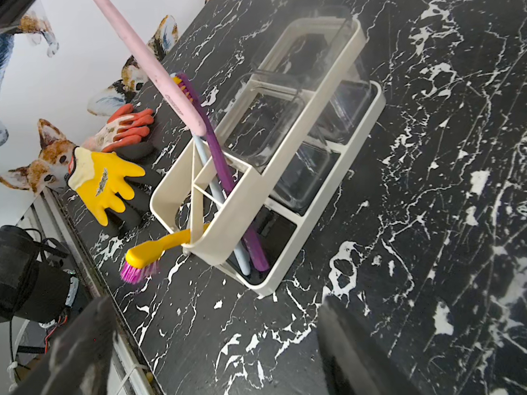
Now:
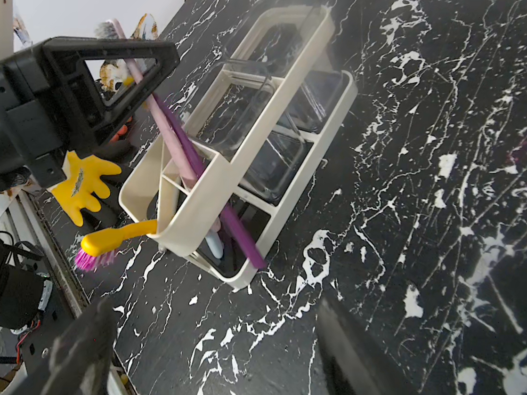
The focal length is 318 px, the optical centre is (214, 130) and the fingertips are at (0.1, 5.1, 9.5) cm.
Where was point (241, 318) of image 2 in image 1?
[266, 324]
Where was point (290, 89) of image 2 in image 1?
[321, 102]
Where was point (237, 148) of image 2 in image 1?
[267, 160]
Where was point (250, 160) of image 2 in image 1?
[280, 173]
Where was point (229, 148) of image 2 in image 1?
[255, 156]
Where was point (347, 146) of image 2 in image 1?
[374, 158]
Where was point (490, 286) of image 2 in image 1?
[524, 307]
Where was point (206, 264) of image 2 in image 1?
[231, 270]
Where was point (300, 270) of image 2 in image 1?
[326, 280]
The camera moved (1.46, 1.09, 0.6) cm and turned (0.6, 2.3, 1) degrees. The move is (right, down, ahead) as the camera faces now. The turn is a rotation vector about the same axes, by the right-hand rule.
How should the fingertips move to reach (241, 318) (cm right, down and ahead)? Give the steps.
In image 1: (266, 324)
Lens distortion: small
Corrected for the turn = (266, 324) rotated by (-0.6, -2.3, -1) degrees = (257, 327)
Parallax in x = 257 - 241 = 16 px
Pixels from centre = 257 - 214 = 43 px
Depth = (focal length * move right - pixels from centre * move ahead) / parallax = (318 * 1.46 - 43 * 0.6) / 16 = (464.28 - 25.8) / 16 = 438.48 / 16 = 27.4 cm
Right of the camera: about 2.3 cm
Down from the camera: about 15.1 cm
Offset = (right, down, depth) - fingertips = (2.3, 15.1, 27.4) - (0.1, 5.1, 9.5) = (2.2, 10.0, 17.9) cm
If I closed now, would that point be between the fingertips? no
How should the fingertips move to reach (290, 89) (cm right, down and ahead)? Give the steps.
In image 1: (321, 102)
Lens distortion: small, but non-square pixels can throw off triangulation
Depth by eye: about 25.1 cm
Right of the camera: about 6.0 cm
Down from the camera: about -3.0 cm
Offset = (right, down, depth) - fingertips = (6.0, -3.0, 25.1) - (0.1, 5.1, 9.5) = (5.9, -8.1, 15.6) cm
If I closed now, would that point be between the fingertips? no
